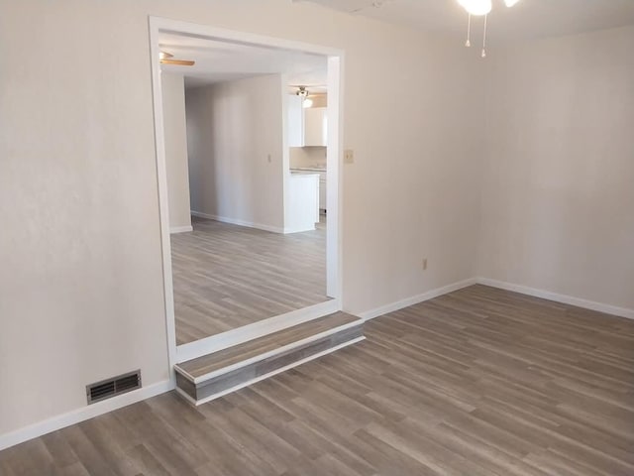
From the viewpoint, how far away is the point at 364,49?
382cm

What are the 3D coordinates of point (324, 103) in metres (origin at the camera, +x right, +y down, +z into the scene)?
(0.16, -2.94, 10.45)

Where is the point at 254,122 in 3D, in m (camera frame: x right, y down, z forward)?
(-1.01, -1.85, 7.64)

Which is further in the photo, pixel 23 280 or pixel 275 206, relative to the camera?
pixel 275 206

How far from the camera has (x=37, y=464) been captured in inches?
91.9

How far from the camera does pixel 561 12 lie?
143 inches

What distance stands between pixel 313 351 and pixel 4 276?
1995 millimetres

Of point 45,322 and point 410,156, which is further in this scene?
point 410,156

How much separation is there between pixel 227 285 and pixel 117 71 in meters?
2.53

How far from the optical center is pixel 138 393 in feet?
9.53

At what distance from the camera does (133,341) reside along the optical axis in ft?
9.37

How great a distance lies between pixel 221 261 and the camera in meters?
5.70

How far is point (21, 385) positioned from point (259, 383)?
1337 millimetres

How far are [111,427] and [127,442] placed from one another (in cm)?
19

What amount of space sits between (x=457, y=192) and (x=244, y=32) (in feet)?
9.19

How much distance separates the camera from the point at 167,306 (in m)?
2.96

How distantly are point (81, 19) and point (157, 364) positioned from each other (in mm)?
1988

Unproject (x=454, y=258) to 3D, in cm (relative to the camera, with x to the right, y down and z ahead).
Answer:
(145, 21, 505)

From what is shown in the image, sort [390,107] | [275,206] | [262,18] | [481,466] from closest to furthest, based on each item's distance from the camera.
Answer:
[481,466] → [262,18] → [390,107] → [275,206]

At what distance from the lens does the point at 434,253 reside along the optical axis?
4.80 m

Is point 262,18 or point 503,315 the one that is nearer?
point 262,18

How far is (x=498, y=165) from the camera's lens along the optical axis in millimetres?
5051

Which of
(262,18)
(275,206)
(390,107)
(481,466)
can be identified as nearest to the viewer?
(481,466)
